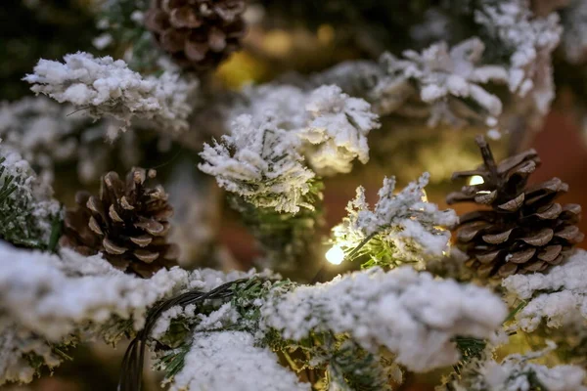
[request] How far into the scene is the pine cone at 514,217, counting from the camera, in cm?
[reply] 34.8 cm
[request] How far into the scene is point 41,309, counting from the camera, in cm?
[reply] 25.9 cm
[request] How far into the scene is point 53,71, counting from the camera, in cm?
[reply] 31.6 cm
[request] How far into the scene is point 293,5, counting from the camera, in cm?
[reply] 48.3 cm
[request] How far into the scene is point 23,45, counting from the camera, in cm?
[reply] 44.5 cm
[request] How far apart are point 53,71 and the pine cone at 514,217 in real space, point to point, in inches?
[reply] 7.8 in
